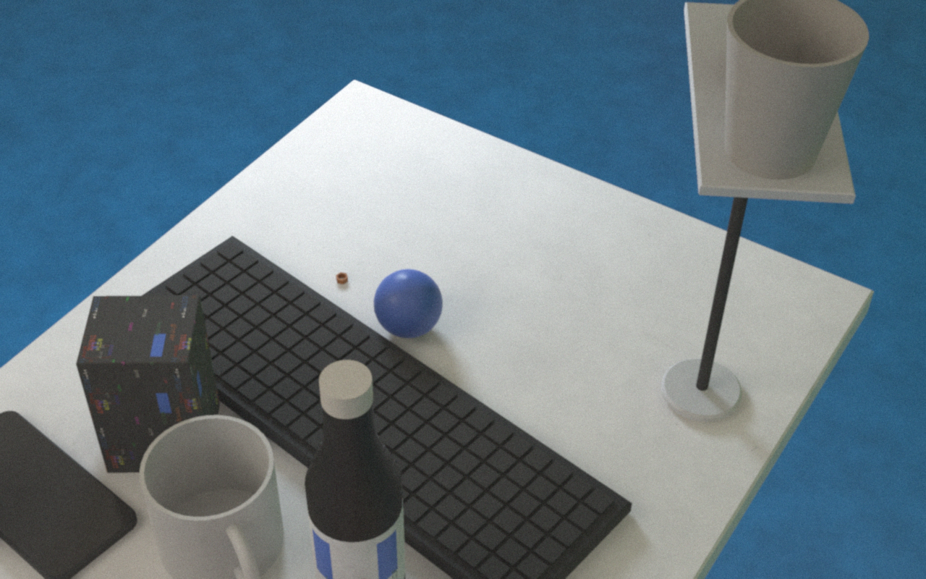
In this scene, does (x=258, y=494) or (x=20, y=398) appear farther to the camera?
(x=20, y=398)

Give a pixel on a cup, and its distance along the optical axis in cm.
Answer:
[786, 94], 73.0 cm

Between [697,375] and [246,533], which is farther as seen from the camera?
[697,375]

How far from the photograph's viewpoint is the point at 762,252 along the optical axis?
117.2 cm

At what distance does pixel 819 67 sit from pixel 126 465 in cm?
57.6

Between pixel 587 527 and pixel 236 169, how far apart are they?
1529 mm

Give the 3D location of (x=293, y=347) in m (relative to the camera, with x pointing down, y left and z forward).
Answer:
(0.046, 0.137, 1.065)

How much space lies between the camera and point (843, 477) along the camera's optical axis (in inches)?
73.36

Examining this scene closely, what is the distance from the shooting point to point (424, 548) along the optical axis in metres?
0.930

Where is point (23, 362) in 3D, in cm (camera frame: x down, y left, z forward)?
(5.9, 35.5, 106.8)

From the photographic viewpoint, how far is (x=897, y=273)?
2.164m

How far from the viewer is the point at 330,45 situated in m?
2.616

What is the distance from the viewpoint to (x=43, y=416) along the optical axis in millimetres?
1028

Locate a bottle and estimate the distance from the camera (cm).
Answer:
[354, 485], 78.4 cm

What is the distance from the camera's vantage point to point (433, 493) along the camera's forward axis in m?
0.958

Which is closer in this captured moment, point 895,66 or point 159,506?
point 159,506

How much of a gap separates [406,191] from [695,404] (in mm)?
354

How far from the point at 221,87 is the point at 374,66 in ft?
0.975

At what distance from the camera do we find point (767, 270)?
1156mm
